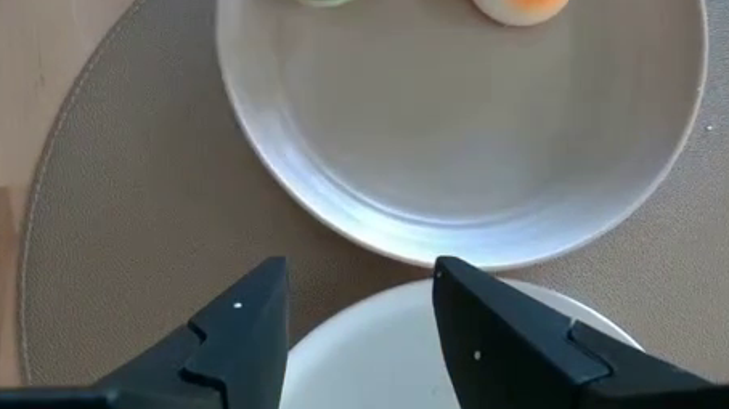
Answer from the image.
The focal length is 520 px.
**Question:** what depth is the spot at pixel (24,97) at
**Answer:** about 21.2 cm

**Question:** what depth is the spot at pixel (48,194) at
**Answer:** about 21.0 cm

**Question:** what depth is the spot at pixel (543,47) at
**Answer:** about 23.2 cm

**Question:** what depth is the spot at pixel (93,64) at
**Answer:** about 21.6 cm

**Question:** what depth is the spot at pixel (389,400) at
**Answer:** about 19.8 cm

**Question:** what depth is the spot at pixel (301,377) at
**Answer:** about 19.6 cm

